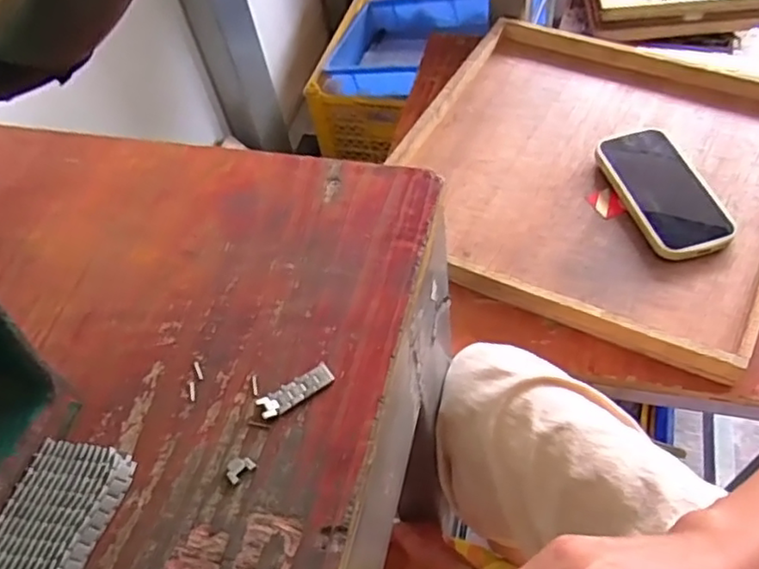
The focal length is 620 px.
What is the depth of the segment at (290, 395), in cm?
30.4
